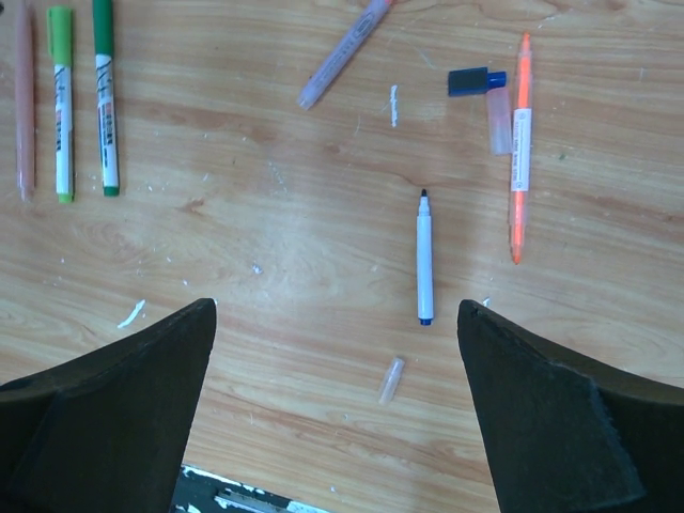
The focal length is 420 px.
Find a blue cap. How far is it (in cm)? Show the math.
Position in the image: (476, 80)
Edge pixels: (448, 84), (505, 78)
Size in pixels = sqrt((505 - 448)**2 + (84 - 78)**2) = 57 px
Real size ~ 3.3 cm
Depth = focal length * real size / size in pixels = 420 * 3.3 / 57 = 24.3 cm
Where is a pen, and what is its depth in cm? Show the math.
Position in the image: (524, 112)
Edge pixels: (515, 263), (527, 33)
Size in pixels = sqrt((527 - 515)**2 + (263 - 33)**2) = 230 px
Real size ~ 13.8 cm
Depth = focal length * real size / size in pixels = 420 * 13.8 / 230 = 25.2 cm
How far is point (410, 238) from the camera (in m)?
0.274
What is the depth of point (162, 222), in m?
0.308
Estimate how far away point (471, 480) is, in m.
0.284
